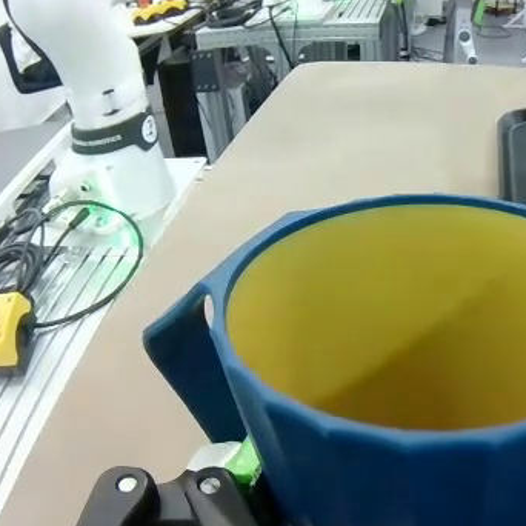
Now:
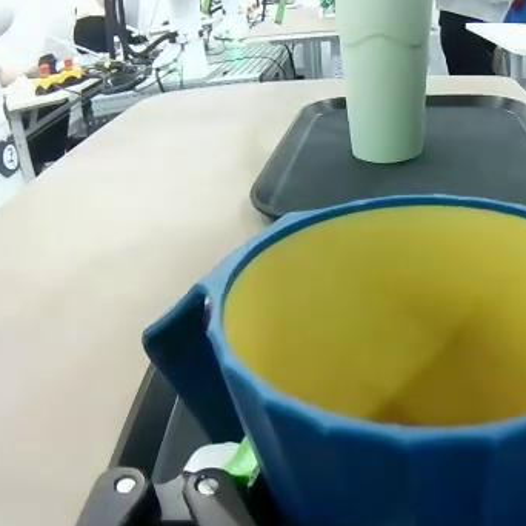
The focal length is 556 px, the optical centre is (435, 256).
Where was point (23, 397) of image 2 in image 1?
hidden
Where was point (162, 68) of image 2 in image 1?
[275, 6]
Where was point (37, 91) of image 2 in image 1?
[136, 21]
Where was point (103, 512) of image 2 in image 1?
on the gripper
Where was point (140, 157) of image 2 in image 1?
[329, 163]
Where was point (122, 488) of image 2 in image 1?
on the gripper
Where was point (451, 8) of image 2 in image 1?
out of view
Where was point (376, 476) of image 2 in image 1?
on the gripper
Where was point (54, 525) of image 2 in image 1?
out of view
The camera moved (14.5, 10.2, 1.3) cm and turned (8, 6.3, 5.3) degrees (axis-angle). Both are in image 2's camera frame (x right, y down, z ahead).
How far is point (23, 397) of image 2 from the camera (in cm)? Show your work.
Match in image 1: hidden, so can't triangulate
Estimated depth ≈ 22.4 cm
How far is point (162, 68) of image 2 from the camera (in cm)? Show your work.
Match in image 1: (275, 6)
Lens distortion: too large to triangulate
Estimated depth ≈ 156.1 cm
